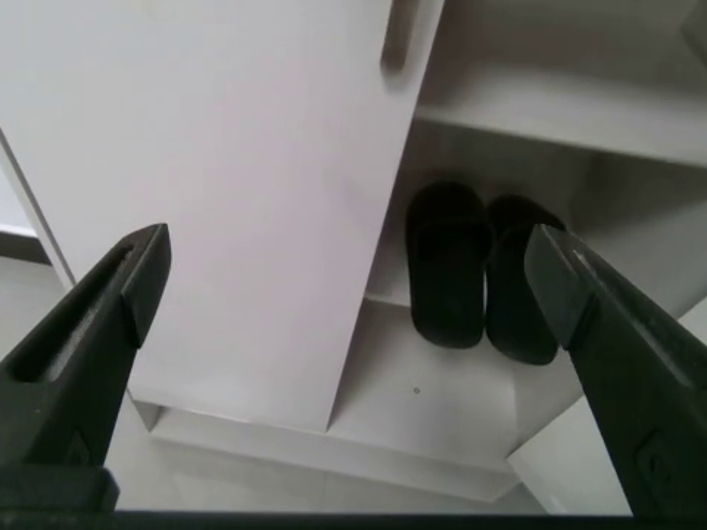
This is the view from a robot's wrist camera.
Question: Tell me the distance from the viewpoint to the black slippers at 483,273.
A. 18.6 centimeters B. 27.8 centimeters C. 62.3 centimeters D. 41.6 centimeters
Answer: D. 41.6 centimeters

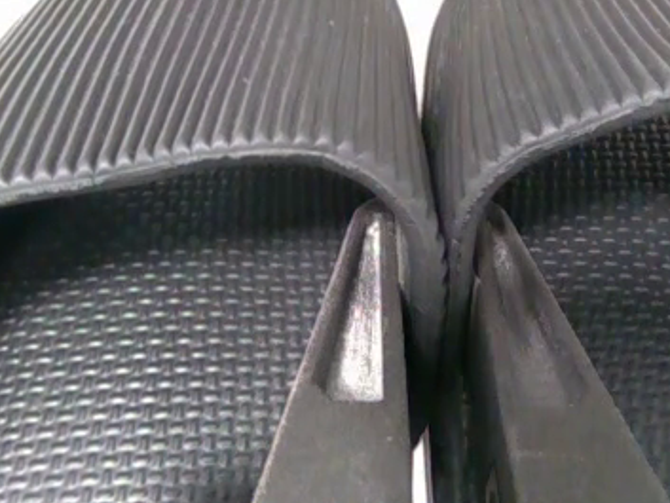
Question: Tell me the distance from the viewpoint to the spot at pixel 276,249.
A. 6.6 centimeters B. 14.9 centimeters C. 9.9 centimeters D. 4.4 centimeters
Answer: B. 14.9 centimeters

